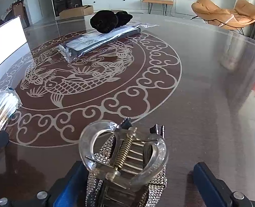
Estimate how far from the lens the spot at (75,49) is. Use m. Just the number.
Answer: 0.252
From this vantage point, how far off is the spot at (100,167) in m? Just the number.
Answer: 0.077
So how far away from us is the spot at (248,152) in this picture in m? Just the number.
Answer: 0.112
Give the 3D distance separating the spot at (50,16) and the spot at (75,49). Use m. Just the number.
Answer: 4.584
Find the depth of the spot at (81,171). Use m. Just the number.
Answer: 0.098
